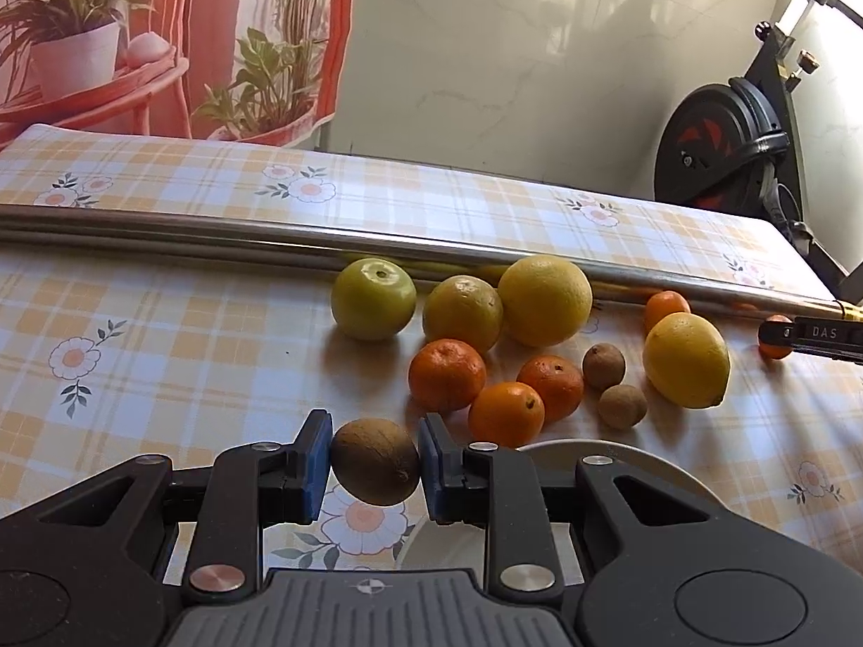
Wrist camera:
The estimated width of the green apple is 4.7 centimeters.
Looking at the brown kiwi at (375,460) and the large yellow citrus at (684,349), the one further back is the large yellow citrus.
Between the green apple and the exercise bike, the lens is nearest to the green apple.
